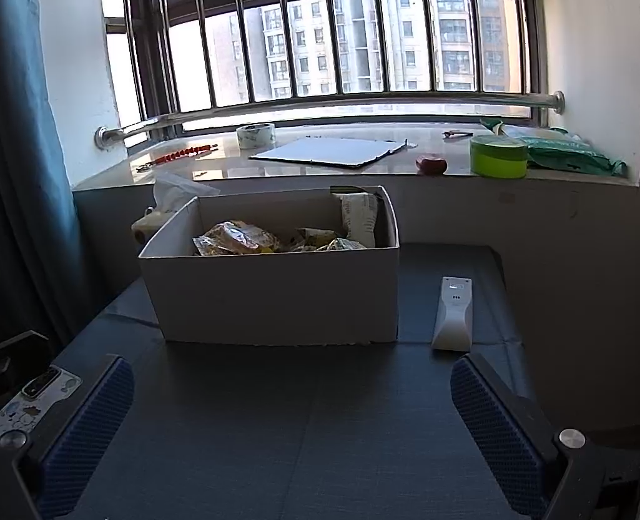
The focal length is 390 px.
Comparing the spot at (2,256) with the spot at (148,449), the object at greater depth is the spot at (2,256).
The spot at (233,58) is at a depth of 988 mm.
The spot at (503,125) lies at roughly 805 mm from the camera.
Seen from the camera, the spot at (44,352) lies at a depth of 123 mm.
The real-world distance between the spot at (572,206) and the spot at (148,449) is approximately 696 mm.
